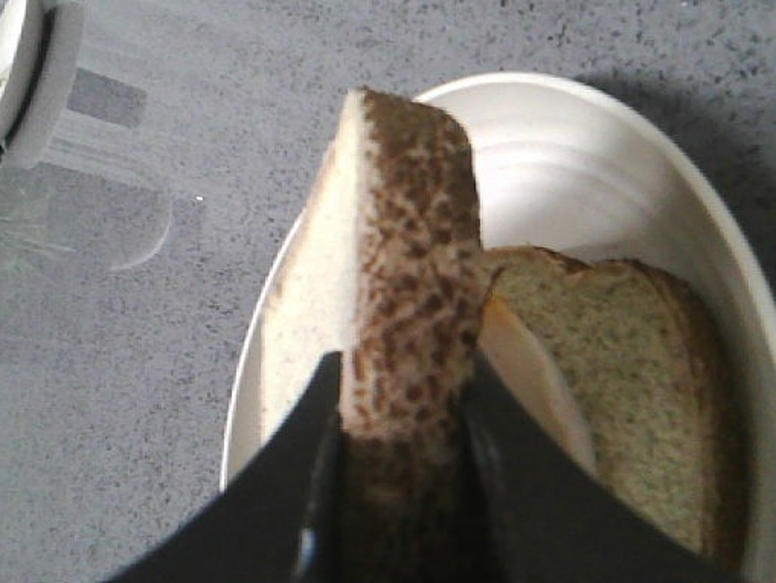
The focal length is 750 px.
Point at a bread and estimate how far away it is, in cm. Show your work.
Position in the image: (630, 338)
Endpoints: (580, 263), (740, 552)
Span in pixels = sqrt((740 - 580)^2 + (552 - 263)^2) = 330 px
True span ≈ 6.5 cm
Distance = focal length * true span / span in pixels = 750 * 6.5 / 330 = 14.8 cm
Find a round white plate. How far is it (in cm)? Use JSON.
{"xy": [9, 90], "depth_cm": 84.7}
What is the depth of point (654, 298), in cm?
15.7
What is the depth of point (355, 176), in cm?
9.3
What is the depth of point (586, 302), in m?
0.170
